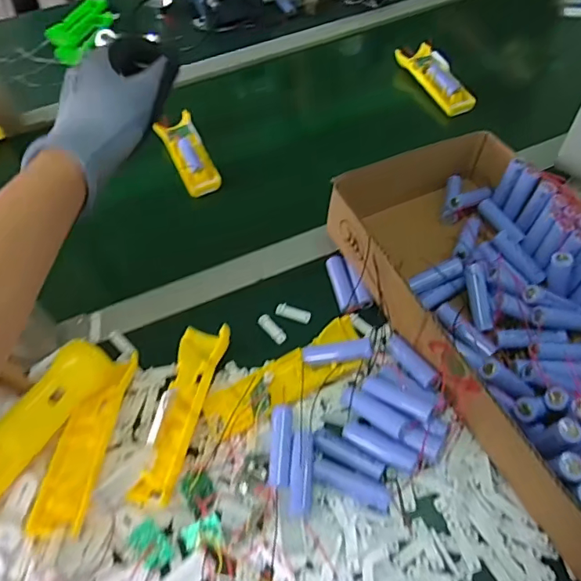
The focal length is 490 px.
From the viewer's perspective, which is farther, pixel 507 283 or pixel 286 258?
pixel 286 258

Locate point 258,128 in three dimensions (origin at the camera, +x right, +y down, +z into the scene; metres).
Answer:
(-0.067, -0.337, 1.016)

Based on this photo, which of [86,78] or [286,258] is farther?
[286,258]

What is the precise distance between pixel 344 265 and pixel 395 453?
0.206 m

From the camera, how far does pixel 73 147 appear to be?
0.312 m

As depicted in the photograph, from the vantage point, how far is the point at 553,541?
0.363 m

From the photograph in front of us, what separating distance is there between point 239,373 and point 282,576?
0.584ft

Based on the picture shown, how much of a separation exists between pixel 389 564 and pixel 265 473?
0.382ft

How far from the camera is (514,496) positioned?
0.389m

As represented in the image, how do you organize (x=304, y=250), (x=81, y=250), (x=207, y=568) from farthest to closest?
1. (x=81, y=250)
2. (x=304, y=250)
3. (x=207, y=568)

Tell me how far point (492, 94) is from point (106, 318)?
86.6 centimetres

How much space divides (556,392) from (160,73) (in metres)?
0.388

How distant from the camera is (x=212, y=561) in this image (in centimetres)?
37.9

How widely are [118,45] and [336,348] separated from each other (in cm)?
30.4

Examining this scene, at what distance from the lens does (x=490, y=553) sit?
372 millimetres

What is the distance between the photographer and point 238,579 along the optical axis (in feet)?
1.239

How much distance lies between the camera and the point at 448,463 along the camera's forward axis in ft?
1.336

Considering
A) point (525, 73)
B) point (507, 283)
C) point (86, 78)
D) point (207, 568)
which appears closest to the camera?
point (86, 78)

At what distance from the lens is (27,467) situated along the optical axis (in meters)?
0.402

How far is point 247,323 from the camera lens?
1.839ft

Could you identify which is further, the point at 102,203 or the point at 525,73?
the point at 102,203

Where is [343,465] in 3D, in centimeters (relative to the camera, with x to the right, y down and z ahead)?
(4.5, 14.8, 41.3)

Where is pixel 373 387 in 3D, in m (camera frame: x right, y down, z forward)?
(0.074, 0.085, 0.432)
